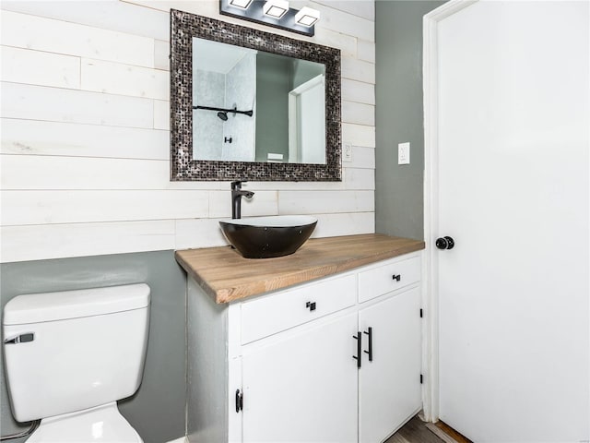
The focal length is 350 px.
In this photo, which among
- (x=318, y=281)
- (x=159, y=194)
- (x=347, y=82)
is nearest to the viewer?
(x=318, y=281)

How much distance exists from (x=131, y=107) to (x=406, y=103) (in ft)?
4.36

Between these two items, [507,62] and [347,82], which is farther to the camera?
[347,82]

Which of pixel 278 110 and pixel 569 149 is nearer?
pixel 569 149

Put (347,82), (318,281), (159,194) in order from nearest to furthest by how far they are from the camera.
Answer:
(318,281) < (159,194) < (347,82)

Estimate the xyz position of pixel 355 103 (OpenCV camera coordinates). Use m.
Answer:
(0.34, -0.67, 1.97)

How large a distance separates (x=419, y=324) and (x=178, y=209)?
1277mm

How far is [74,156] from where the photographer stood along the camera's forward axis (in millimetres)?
1301

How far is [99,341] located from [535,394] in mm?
1652

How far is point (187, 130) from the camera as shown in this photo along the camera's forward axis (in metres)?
1.47

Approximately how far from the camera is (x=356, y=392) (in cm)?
137

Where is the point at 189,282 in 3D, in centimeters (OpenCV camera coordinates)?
(-45, 26, 148)

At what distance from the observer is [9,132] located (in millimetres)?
1201

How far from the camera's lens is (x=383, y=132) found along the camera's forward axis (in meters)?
1.98

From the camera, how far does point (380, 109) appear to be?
2000mm

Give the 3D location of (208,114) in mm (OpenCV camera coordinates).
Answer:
(-377, -466, 1514)

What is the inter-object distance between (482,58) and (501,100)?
215mm

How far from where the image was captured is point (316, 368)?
1.22 meters

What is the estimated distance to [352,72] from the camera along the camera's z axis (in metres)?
1.95

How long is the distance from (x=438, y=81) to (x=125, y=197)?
153cm

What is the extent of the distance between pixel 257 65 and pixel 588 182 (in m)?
1.42

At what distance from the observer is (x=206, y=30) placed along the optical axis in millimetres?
1506

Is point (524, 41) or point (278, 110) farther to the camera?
point (278, 110)
